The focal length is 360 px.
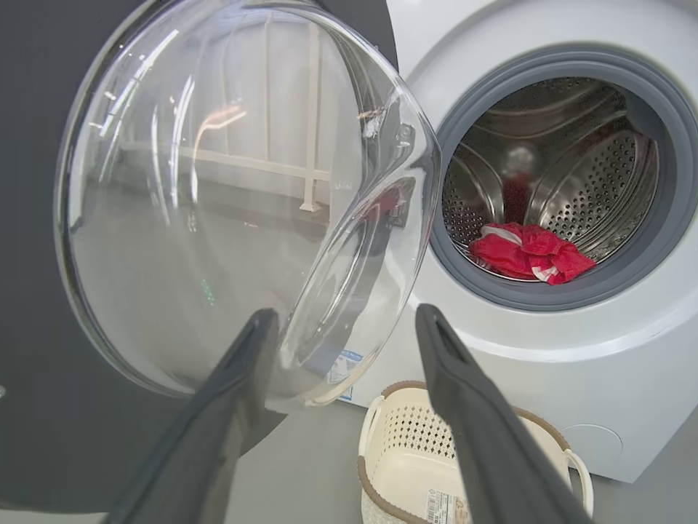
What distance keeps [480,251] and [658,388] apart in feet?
1.017

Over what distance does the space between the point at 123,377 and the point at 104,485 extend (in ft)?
0.224

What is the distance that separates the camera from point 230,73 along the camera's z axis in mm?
169

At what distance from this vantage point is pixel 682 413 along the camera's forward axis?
0.462 metres

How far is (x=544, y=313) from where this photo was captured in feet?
1.603

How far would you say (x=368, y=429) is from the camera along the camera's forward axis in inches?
17.82

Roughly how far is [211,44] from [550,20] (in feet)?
1.196

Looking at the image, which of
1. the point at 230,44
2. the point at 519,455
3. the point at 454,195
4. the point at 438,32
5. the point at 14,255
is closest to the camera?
the point at 519,455

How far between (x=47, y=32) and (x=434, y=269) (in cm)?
46.3

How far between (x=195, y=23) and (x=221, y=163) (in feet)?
0.206

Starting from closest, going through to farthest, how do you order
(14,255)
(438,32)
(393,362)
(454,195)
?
1. (14,255)
2. (438,32)
3. (393,362)
4. (454,195)

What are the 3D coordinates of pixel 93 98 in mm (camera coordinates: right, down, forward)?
(-100, -64, 135)

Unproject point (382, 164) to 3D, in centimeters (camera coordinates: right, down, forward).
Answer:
(2.2, -6.5, 23.3)

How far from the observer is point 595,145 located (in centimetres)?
62.7

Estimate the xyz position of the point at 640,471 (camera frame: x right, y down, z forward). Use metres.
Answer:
(0.456, 0.329, 0.525)

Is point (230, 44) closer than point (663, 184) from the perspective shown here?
Yes

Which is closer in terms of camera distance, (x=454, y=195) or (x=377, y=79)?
(x=377, y=79)

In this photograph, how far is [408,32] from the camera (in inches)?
14.66

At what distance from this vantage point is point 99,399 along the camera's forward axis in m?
0.175

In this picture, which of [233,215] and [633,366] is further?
[633,366]

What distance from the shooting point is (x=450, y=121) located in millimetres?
412

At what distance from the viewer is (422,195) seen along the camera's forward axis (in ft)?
0.878

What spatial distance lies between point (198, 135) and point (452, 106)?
0.339 meters
